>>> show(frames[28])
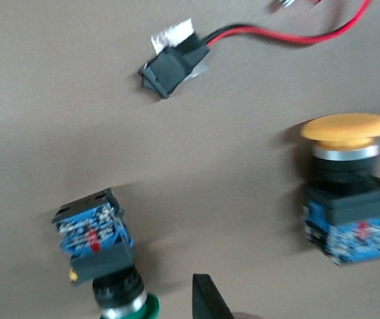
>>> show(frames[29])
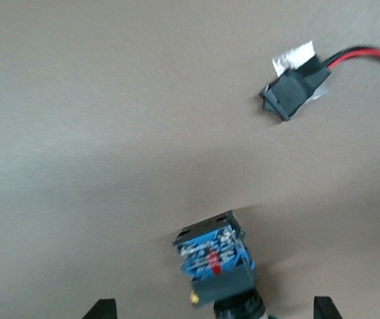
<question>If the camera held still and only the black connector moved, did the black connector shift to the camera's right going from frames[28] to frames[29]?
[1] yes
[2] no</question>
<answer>[1] yes</answer>
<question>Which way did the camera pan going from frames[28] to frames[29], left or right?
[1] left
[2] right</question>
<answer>[1] left</answer>
